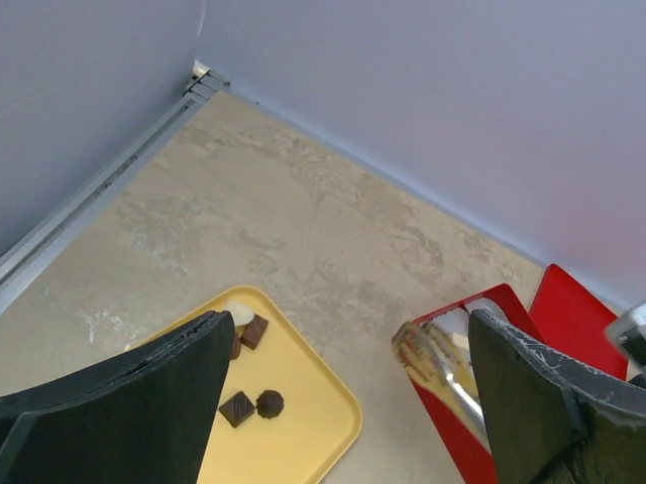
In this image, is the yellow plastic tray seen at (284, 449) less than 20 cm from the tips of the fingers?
No
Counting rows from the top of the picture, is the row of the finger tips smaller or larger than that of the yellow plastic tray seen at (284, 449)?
Smaller
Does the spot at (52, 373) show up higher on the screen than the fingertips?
No
